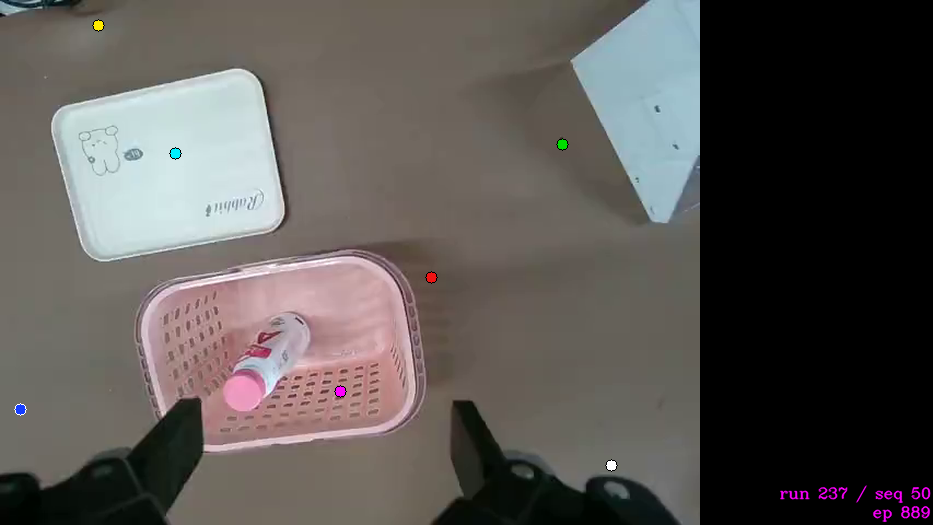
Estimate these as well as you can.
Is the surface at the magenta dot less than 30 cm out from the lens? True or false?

False.

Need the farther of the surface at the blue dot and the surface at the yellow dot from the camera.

The surface at the blue dot.

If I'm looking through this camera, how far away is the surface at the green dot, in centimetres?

Around 55.1 cm.

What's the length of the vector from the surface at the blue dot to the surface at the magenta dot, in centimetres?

Around 53.2 cm.

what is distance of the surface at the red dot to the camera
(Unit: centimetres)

Around 59.0 cm.

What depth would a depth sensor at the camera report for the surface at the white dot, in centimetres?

Around 61.0 cm.

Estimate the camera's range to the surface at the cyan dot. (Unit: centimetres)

Around 58.9 cm.

